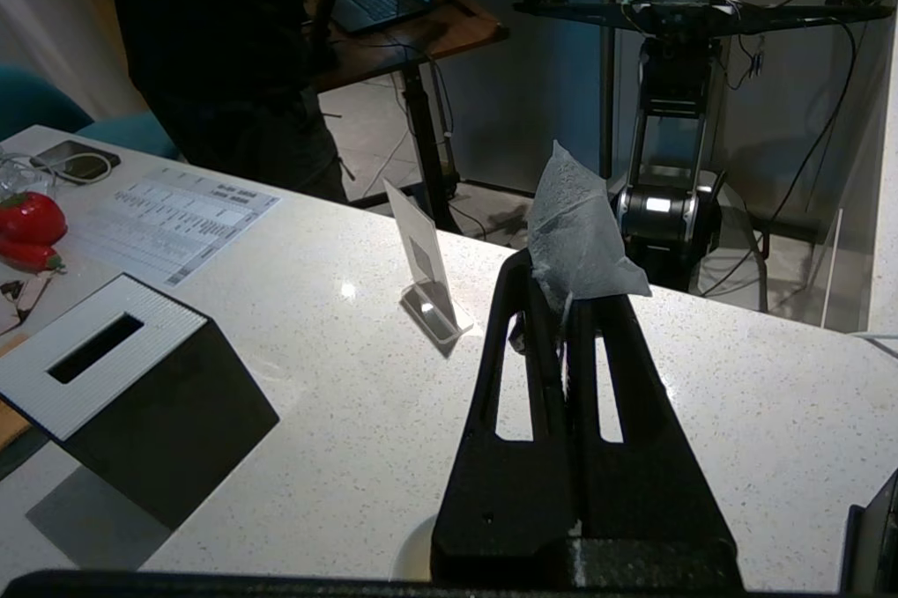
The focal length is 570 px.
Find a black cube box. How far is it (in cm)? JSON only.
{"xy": [129, 380], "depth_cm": 43.1}
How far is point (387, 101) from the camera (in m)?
2.869
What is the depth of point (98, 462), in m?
0.423
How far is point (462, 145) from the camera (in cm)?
214.9
